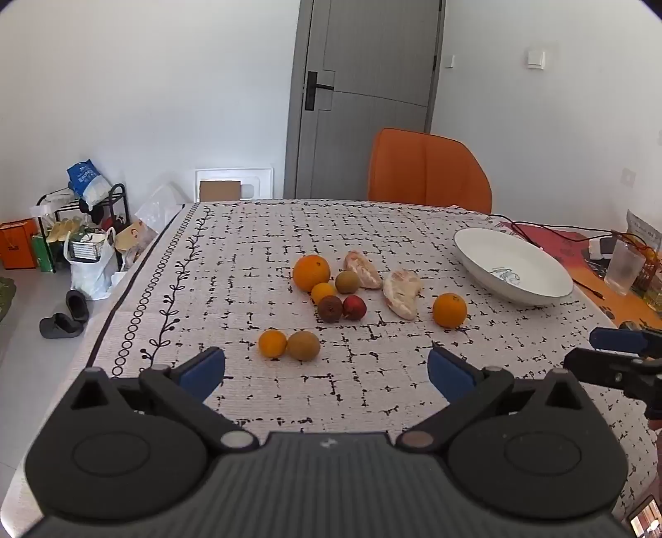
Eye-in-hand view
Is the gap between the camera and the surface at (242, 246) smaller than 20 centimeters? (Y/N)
N

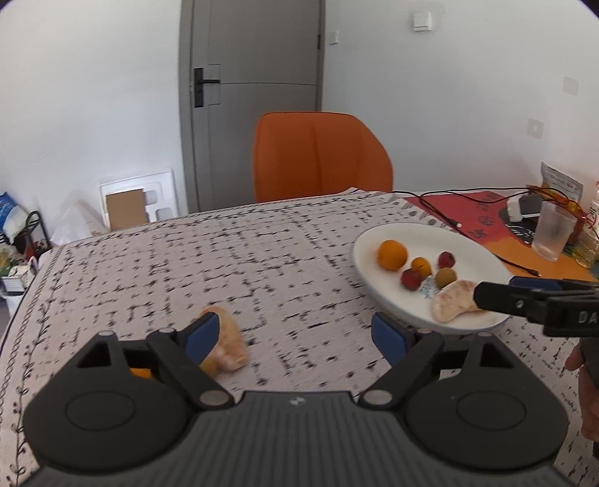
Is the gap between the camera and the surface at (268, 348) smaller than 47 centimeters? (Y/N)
Y

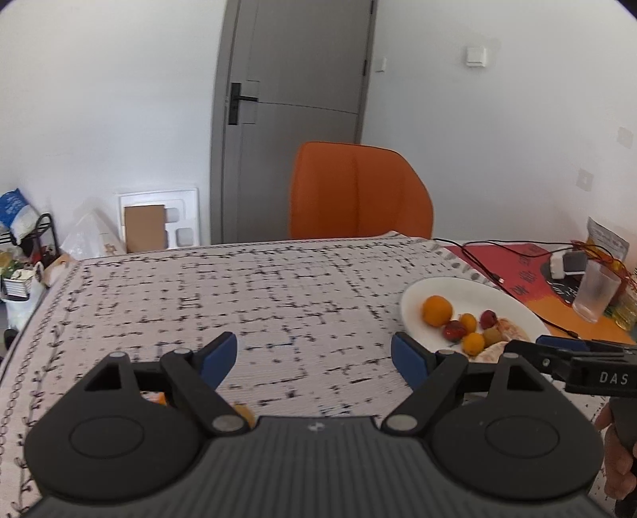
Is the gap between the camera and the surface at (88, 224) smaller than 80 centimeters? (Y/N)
N

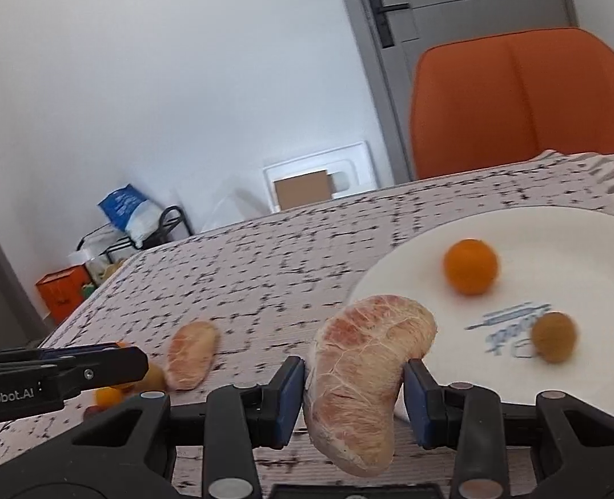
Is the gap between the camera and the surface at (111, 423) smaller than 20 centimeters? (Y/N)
Y

